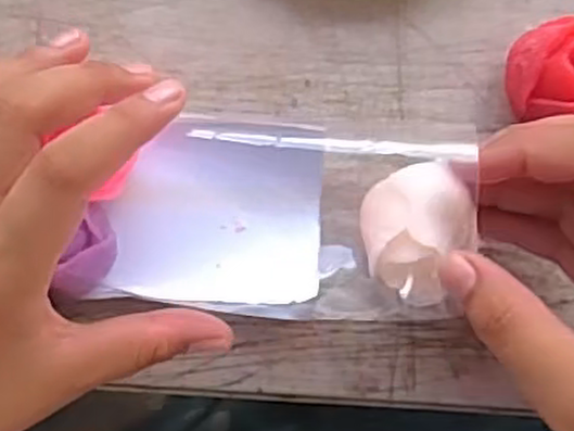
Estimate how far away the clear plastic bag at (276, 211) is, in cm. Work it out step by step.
Opposite edges: (94, 208), (478, 247)
True span ≈ 13.0 cm
Apparent span = √((478 − 94)² + (247 − 208)²) = 386 px
Focal length ≈ 800 px
Distance from the camera = focal length × true span ÷ apparent span = 800 × 13.0 ÷ 386 = 26.9 cm
